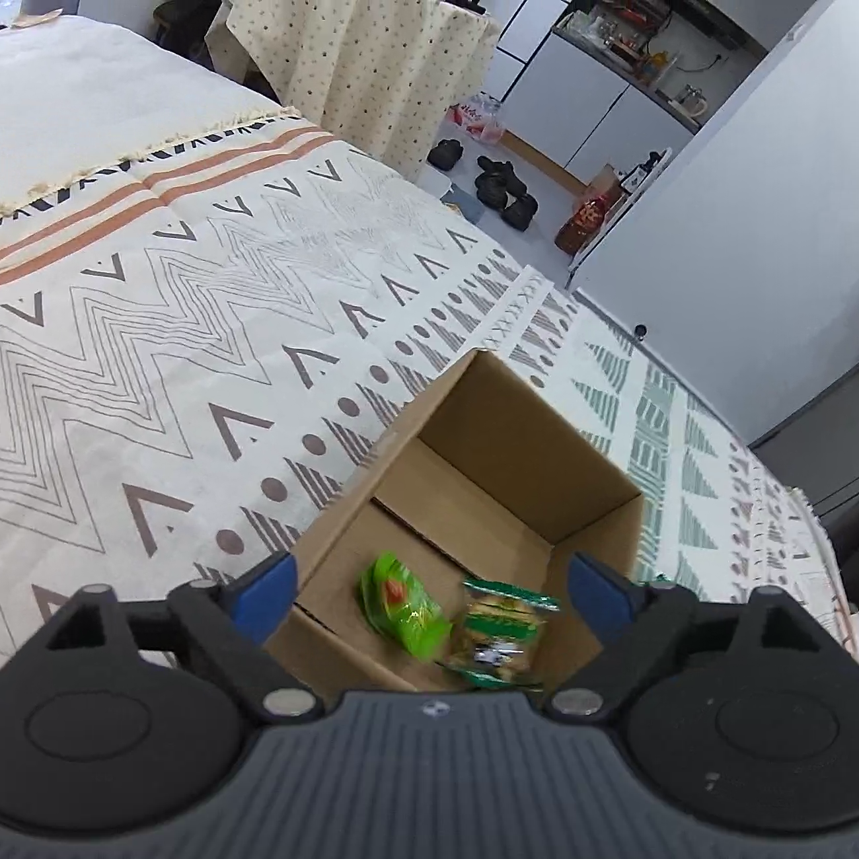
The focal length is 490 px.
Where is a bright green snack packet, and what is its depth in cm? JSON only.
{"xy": [400, 610], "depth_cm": 24.3}
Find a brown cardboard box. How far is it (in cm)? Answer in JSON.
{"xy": [480, 481], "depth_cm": 35.0}
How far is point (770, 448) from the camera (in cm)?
147.5
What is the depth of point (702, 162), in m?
1.097
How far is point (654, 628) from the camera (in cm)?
7.7
